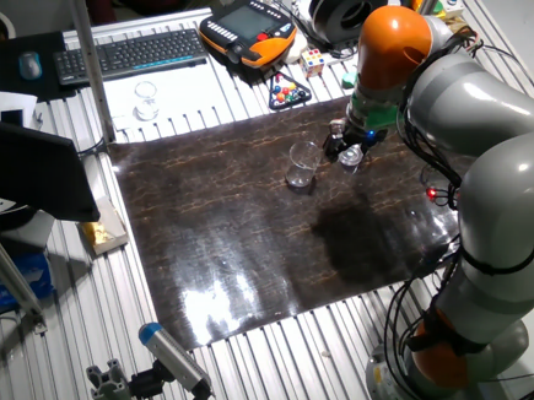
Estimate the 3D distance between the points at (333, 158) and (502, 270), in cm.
58.9
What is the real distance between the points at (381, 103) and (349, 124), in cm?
12.9
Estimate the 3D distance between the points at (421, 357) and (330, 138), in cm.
51.8
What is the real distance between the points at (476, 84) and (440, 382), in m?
0.500
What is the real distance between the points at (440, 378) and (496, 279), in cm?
23.7
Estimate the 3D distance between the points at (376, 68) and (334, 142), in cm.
26.5
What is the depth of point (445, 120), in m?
0.836
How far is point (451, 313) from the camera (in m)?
0.917
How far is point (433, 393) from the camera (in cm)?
98.8
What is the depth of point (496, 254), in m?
0.761
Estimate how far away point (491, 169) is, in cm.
71.7
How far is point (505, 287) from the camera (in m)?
0.819
